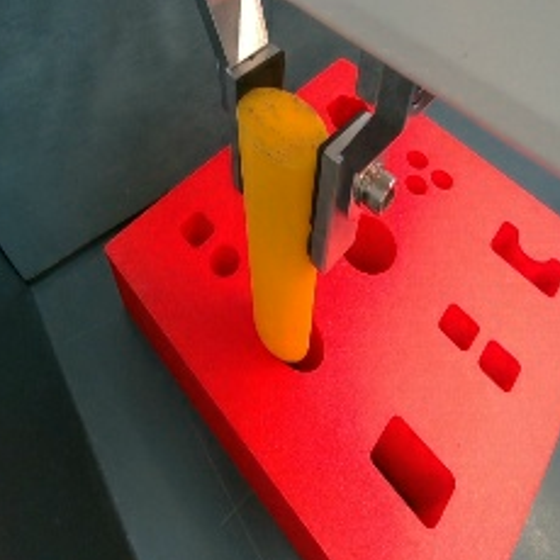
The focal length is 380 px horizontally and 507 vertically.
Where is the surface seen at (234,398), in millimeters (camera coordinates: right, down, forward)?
(-22, 44, 188)

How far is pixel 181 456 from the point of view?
0.22 meters

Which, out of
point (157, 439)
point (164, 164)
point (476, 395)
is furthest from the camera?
point (164, 164)

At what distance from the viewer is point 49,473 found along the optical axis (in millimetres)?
171

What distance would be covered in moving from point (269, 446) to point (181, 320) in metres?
0.07

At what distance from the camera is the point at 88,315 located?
25.5cm

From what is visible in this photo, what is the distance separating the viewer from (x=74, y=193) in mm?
266

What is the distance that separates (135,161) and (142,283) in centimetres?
10.7

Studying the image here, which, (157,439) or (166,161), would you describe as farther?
(166,161)

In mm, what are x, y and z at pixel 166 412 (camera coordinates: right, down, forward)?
(-69, 61, 230)

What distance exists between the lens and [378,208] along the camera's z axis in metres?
0.11

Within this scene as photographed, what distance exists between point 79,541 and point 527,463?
21.0 cm

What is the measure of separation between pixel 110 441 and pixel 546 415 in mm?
237

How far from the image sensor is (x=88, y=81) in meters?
0.26

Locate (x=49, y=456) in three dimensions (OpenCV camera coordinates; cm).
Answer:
(-11.1, 6.4, 17.8)

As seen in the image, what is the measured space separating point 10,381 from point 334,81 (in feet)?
0.88

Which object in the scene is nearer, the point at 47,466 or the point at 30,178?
the point at 47,466

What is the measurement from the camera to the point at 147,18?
28.0cm

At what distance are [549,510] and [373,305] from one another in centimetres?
13.7

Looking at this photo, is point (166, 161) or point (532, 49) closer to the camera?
point (532, 49)

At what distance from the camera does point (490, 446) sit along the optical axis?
0.614ft

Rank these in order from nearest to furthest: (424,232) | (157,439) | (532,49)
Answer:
(532,49) → (157,439) → (424,232)

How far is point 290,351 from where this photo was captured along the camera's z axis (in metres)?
0.19
